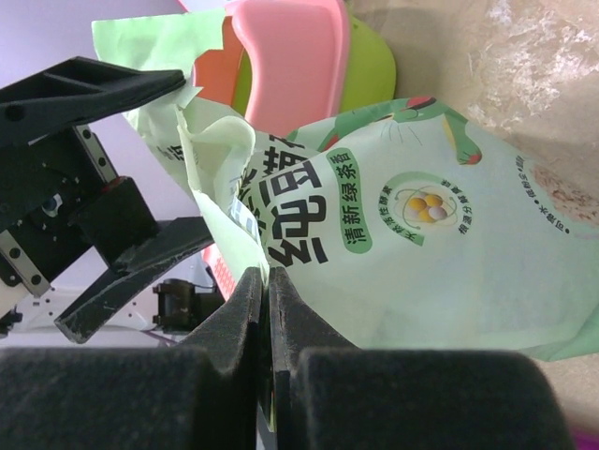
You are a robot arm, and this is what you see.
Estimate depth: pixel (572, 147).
0.260 m.
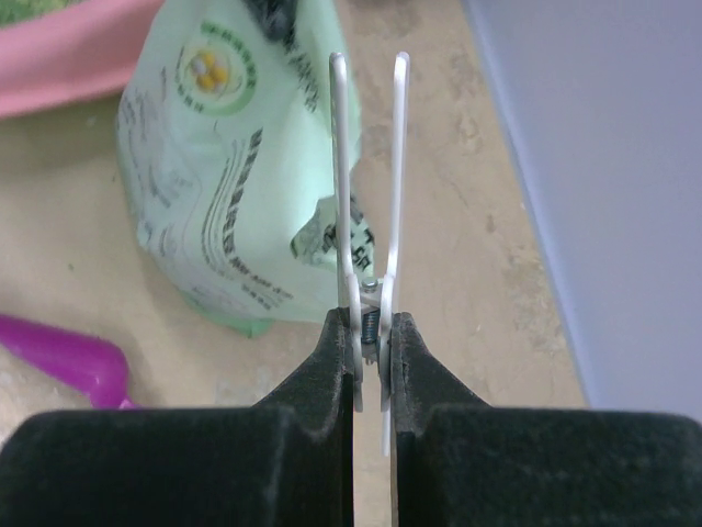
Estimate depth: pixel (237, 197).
0.255 m.
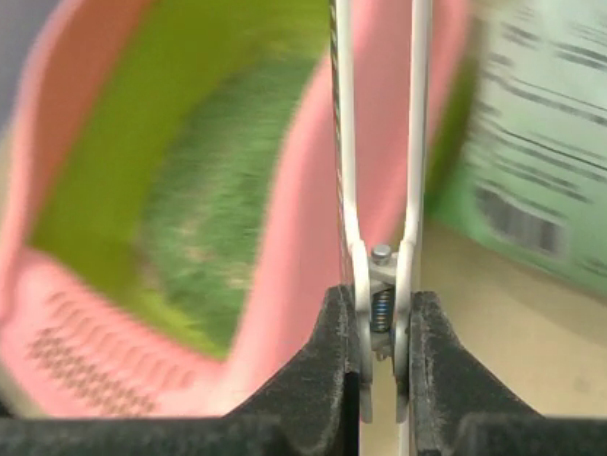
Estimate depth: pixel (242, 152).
0.506 m.
